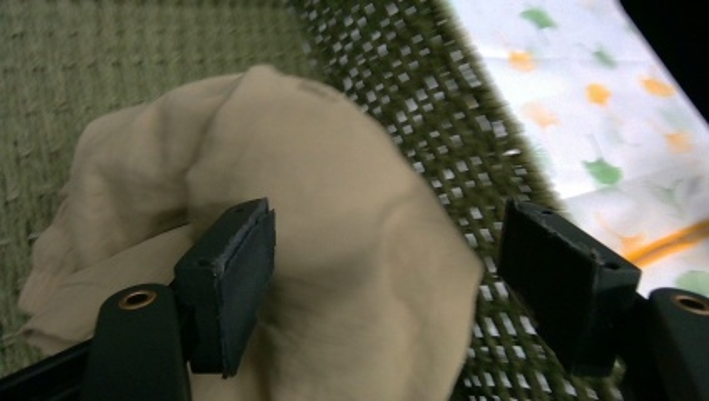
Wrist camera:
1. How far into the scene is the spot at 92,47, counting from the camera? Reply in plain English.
The spot at 92,47 sits about 0.238 metres away.
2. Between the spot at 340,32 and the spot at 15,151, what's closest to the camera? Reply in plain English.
That's the spot at 15,151.
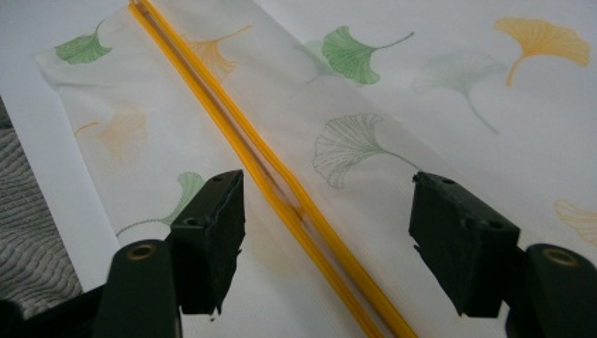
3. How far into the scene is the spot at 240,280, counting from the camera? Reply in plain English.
The spot at 240,280 sits about 0.146 metres away.
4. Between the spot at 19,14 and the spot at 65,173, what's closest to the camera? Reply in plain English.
That's the spot at 65,173.
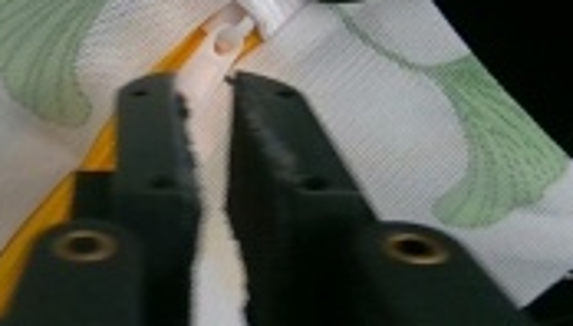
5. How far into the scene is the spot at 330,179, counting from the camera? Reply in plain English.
The spot at 330,179 sits about 0.083 metres away.
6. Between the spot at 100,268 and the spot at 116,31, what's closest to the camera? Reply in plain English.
That's the spot at 100,268.
